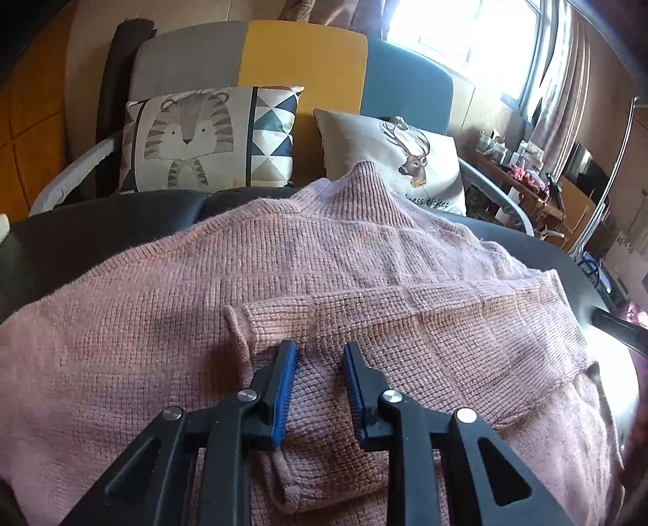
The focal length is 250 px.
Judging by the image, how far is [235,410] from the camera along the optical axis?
0.068 meters

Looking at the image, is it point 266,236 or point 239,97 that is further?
point 239,97

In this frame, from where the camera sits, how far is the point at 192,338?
0.117 meters

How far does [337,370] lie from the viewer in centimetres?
11.7

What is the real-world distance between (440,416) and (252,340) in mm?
88

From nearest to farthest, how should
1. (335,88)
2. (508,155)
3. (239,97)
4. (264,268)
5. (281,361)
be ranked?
(281,361) < (264,268) < (239,97) < (335,88) < (508,155)

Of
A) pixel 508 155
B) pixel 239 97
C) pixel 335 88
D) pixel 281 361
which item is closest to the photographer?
pixel 281 361

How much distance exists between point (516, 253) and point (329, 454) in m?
0.406

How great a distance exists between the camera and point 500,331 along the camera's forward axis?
0.155 m

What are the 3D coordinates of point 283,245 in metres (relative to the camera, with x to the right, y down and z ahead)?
(-0.025, -0.025, 0.174)

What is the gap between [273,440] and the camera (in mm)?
64

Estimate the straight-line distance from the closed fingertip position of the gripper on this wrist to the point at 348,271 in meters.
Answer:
0.061

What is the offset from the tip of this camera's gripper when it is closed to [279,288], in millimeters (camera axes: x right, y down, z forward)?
(-23, -30, 17)

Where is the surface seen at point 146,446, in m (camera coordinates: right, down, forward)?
(-0.051, 0.049, 0.047)

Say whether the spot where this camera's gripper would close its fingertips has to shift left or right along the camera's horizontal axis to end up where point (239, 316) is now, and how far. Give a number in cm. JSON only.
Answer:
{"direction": "left", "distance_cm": 3.9}

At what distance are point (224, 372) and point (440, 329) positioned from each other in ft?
0.424

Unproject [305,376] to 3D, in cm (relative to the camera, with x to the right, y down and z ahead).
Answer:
(-0.6, 4.6, 11.3)

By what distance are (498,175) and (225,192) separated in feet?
3.920

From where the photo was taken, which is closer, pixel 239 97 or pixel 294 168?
pixel 239 97

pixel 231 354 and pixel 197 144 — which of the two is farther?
pixel 197 144

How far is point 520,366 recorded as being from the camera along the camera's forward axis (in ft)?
0.436

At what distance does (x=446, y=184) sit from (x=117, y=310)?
81.5 cm

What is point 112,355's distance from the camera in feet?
0.313

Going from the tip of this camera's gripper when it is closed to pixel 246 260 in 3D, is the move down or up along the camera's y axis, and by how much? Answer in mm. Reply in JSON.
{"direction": "up", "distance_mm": 48}

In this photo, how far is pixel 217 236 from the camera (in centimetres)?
16.8

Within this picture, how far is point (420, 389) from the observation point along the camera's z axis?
117mm

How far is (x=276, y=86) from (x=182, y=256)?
24.48 inches
